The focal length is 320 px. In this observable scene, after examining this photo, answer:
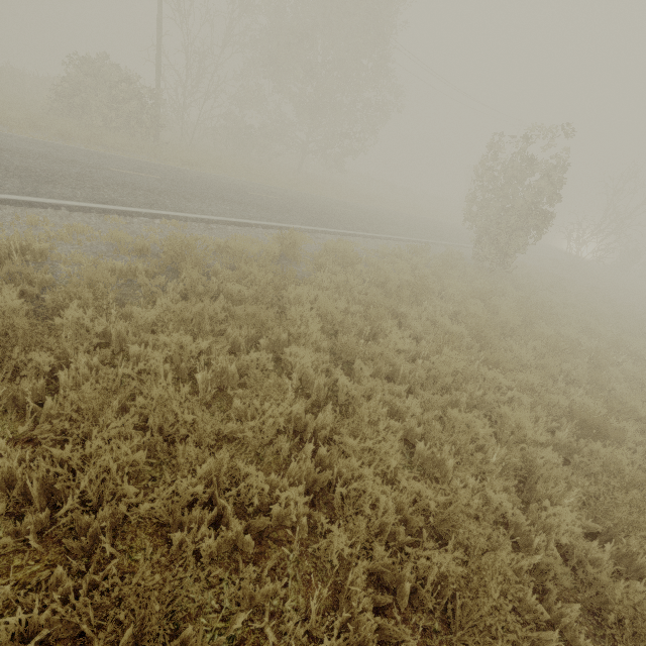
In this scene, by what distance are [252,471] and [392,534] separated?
144 cm

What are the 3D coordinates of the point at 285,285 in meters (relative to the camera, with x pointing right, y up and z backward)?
(-0.80, 0.80, -6.82)

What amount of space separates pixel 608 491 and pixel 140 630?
537 cm

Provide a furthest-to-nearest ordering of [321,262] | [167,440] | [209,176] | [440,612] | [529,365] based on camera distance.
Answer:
[209,176]
[321,262]
[529,365]
[167,440]
[440,612]

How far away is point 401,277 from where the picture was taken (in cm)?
934

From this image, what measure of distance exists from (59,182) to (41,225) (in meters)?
2.61

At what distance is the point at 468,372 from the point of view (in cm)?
561

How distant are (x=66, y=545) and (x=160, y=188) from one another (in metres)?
10.2

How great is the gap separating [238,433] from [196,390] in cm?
90

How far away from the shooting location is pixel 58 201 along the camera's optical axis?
23.0 feet

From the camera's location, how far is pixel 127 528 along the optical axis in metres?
2.57

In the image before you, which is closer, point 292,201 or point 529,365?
point 529,365

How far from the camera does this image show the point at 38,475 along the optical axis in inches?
92.9

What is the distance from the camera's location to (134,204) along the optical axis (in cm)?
827

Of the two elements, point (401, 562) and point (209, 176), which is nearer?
point (401, 562)

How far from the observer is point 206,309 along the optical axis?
4645 mm

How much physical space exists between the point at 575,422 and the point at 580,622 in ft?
10.5

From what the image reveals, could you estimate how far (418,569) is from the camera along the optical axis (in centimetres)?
278

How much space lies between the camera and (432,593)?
111 inches

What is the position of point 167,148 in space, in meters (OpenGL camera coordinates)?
(-8.65, 9.65, -17.91)

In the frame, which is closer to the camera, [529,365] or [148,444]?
[148,444]

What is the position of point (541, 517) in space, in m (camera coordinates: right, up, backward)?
(2.35, -2.09, -3.47)

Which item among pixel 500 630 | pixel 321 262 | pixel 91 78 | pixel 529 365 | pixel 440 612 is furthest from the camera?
pixel 91 78
